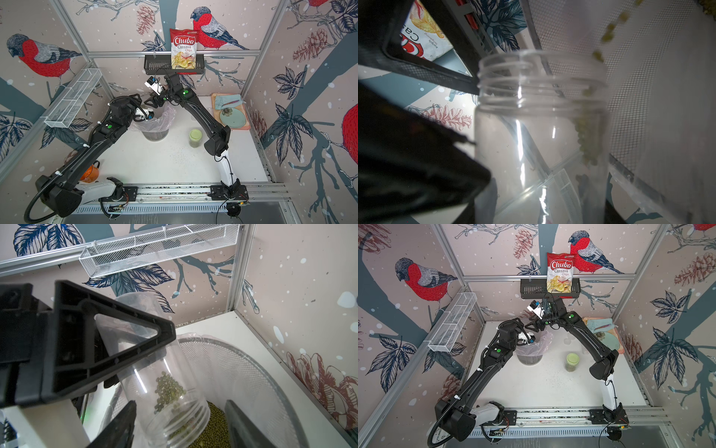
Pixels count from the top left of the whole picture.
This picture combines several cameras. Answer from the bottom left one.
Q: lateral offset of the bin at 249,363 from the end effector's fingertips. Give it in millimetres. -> right: 106 mm
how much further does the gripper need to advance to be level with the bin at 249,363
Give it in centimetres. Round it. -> around 9 cm
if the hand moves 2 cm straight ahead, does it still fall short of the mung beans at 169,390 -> no
